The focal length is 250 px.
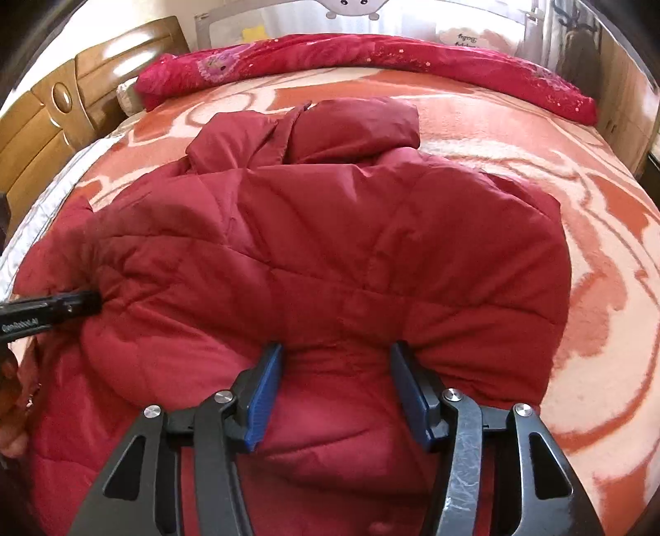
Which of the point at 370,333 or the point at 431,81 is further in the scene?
the point at 431,81

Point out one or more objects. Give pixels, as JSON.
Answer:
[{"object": "red bolster", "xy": [371, 54]}, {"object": "wooden headboard", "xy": [54, 120]}]

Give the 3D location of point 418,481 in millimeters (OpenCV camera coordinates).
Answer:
(35, 85, 79)

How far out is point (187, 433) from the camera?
6.0 cm

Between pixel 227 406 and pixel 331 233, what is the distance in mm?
85

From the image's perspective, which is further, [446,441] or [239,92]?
[239,92]

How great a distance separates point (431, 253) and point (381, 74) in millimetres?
642

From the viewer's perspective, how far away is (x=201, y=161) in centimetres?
19.9

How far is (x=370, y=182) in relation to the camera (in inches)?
4.81

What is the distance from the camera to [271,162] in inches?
7.45

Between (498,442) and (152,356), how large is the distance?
0.158 metres

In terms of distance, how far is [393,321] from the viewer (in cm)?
11.4

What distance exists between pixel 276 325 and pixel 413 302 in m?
0.065

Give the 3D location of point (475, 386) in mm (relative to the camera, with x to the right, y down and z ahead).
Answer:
(63, 47, 95)

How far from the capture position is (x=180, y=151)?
31.8 centimetres

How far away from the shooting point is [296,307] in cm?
11.7

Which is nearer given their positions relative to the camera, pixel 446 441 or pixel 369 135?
pixel 446 441

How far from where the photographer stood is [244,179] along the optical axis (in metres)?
0.134
